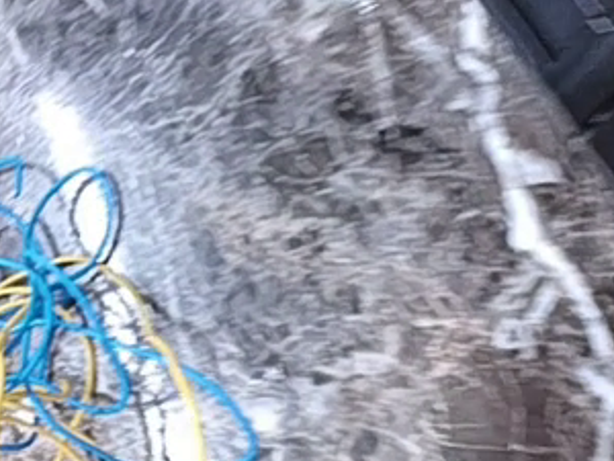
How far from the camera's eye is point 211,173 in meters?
0.20

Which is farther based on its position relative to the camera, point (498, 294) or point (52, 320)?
point (52, 320)

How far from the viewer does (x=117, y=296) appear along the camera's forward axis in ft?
0.67

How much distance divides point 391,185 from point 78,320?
0.335ft

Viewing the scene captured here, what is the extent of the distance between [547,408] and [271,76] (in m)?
0.12

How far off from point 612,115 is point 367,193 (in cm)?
7.1

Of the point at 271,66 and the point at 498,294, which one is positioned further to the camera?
the point at 271,66

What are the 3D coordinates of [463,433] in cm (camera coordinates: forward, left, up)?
(17.1, -4.0, -5.2)

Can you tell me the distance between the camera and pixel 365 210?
18.6 centimetres

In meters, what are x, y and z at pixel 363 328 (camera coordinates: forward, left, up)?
(0.182, -0.015, -0.026)

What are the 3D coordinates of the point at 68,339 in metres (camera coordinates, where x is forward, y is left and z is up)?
(0.206, 0.073, -0.034)

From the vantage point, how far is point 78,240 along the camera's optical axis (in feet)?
0.69

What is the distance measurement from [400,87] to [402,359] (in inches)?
2.87

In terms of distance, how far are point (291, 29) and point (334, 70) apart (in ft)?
0.06

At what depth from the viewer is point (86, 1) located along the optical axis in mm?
223

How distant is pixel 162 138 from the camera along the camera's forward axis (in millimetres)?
206

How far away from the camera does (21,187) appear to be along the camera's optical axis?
219 mm

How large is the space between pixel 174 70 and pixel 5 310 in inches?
3.62

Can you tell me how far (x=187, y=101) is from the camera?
0.21 m

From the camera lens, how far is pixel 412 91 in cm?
18.7

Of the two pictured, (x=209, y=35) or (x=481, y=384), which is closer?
(x=481, y=384)
